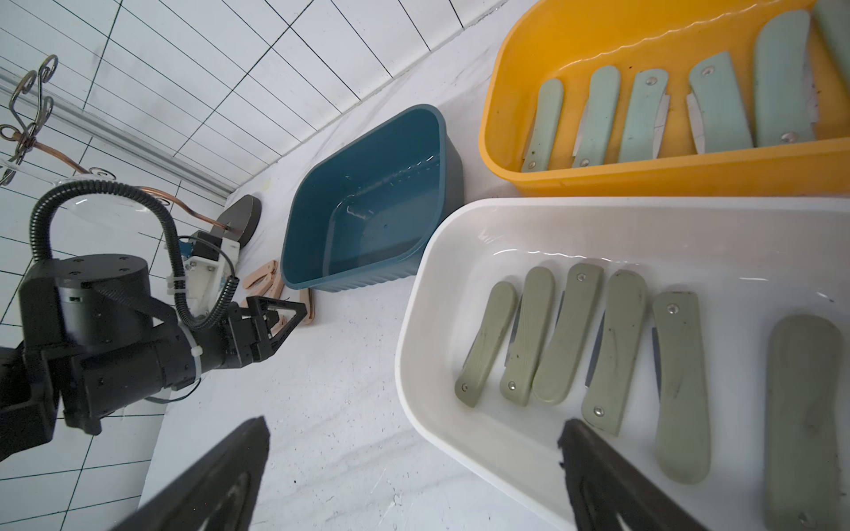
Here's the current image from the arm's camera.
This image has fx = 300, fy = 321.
> What left-right and up-down translation of the end effector aligns it with the white box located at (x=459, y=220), leaving depth alone in inches?
right: 1.4 in / up: 0.4 in
> What depth does the camera see the olive knives at in inches?
about 8.4 in
> Project the fingertip-to-white box vector onto the approach axis: how long is it in inches?
about 6.6 in
> Exercise: find the lateral displacement from the fingertips to the olive knives. Use inches.
right: 4.3 in
